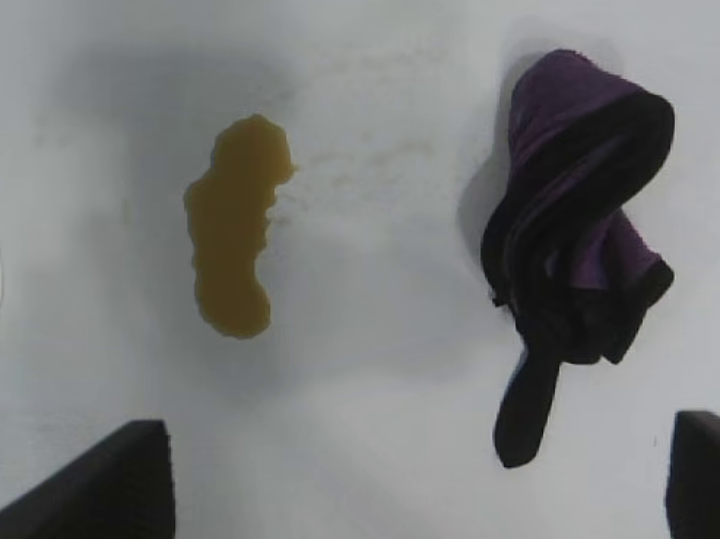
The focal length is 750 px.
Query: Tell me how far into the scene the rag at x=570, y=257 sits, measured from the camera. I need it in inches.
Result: 9.1 in
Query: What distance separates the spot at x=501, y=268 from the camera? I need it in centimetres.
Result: 24.5 cm
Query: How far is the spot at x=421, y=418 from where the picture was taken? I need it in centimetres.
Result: 28.1 cm
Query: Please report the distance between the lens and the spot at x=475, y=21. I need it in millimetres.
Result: 272 mm
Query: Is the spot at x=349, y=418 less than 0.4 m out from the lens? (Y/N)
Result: Y
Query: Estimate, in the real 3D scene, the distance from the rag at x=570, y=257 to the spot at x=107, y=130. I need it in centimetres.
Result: 20.0 cm
